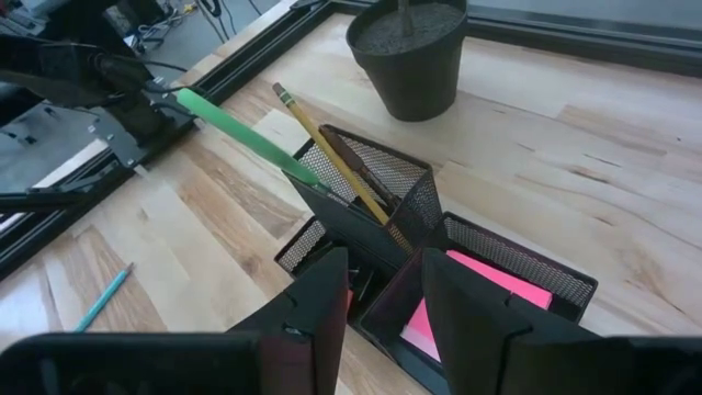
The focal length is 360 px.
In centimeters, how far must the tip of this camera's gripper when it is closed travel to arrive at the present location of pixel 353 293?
18.5

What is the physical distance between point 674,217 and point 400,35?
0.278 meters

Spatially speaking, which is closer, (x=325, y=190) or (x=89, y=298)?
(x=325, y=190)

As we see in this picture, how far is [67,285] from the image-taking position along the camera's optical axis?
0.416m

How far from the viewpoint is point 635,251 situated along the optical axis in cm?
25.4

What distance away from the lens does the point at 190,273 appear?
14.56 inches

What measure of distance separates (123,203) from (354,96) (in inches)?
13.56

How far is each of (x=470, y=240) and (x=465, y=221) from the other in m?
0.018

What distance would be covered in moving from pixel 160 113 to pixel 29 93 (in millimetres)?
510

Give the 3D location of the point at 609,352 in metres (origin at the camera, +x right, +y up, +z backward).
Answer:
(0.028, -0.017, -0.039)

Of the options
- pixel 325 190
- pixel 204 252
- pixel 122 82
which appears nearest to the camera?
pixel 325 190

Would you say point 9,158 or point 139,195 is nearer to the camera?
point 139,195

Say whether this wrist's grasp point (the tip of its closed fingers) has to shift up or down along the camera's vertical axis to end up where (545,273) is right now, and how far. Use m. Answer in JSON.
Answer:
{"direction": "down", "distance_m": 0.029}

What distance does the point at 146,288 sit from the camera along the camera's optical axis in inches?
14.84

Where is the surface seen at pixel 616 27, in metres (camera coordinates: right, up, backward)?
(0.279, 0.181, -0.372)

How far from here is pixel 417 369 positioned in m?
0.247

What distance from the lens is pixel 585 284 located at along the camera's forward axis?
0.209 metres

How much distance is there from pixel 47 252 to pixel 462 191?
527 millimetres

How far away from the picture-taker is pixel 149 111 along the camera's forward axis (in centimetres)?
50.5

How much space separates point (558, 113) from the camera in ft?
1.143

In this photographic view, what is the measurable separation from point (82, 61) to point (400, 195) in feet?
1.345

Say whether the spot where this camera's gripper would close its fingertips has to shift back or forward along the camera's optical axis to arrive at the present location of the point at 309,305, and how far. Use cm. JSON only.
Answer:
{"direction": "back", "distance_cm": 4.1}

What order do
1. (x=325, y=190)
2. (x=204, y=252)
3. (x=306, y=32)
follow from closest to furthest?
(x=325, y=190), (x=204, y=252), (x=306, y=32)

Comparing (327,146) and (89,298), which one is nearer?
(327,146)

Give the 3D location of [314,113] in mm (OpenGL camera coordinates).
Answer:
(-51, 114, -472)

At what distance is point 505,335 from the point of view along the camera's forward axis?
0.060 m

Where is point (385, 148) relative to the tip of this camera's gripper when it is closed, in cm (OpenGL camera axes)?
(1.2, 5.4, -13.7)
